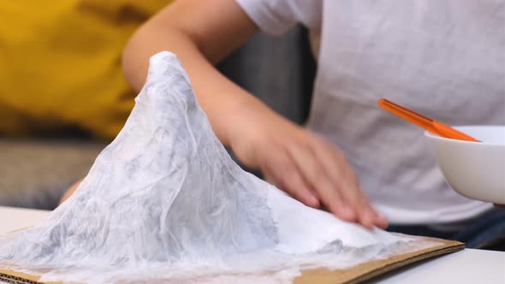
(1) Tell me how far into the scene the surface at 468,70 sits, measured from the camera. In inches, please.
Solution: Relative to the camera, the surface at 468,70 sits at a depth of 50.7 in.
(2) Can you estimate how far the surface at 121,163 is from the orange spatula @ 424,121? In inches, please.
Solution: A string stretched from the orange spatula @ 424,121 to the surface at 121,163 would measure 12.2 in.
(3) Give me the range from the camera to the surface at 208,200. In inches, please.
Solution: The distance from the camera to the surface at 208,200 is 33.1 in.
(4) what is distance of the orange spatula to the camera
In inches, please.
Solution: The orange spatula appears at a camera distance of 38.7 in.
(5) Tell me how far into the scene the surface at 121,163 sits, measured from the camera. In inches, please.
Solution: From the viewpoint of this photo, the surface at 121,163 is 33.2 in away.
(6) How far away does the surface at 70,225 sit from the point where this was shot? In inches, please.
Solution: From the viewpoint of this photo, the surface at 70,225 is 33.5 in away.
